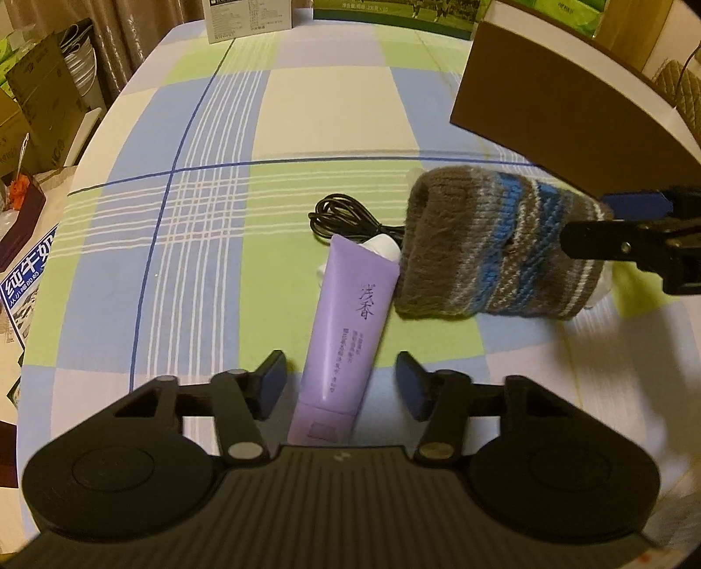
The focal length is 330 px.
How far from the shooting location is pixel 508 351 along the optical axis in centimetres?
18.8

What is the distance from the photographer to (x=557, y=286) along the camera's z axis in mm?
176

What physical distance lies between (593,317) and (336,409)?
21.1cm

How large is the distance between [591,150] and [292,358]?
1.039ft

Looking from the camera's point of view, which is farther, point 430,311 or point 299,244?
point 299,244

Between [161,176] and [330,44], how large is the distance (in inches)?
11.83

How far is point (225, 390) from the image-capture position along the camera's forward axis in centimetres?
8.8

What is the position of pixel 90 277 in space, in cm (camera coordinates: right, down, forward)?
(-19.4, -0.2, 19.8)

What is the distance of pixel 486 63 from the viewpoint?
218mm

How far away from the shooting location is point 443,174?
0.459 feet

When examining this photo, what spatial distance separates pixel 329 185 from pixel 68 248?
0.235 meters

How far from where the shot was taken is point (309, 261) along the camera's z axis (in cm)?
21.3

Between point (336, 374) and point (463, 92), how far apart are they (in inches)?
10.63

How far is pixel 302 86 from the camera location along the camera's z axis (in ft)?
1.018

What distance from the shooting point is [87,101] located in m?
0.859

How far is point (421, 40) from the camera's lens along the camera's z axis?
402 millimetres

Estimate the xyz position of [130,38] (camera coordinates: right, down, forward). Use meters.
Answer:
(-0.905, -1.029, 0.879)

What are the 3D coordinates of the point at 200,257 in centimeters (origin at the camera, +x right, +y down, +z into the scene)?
(-9.8, -1.5, 21.1)

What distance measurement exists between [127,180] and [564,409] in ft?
1.097

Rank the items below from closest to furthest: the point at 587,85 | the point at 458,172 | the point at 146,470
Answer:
the point at 146,470
the point at 458,172
the point at 587,85

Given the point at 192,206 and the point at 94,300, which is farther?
the point at 192,206

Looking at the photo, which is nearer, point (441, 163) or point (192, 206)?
point (192, 206)

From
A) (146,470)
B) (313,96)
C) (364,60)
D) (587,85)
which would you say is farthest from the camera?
(364,60)
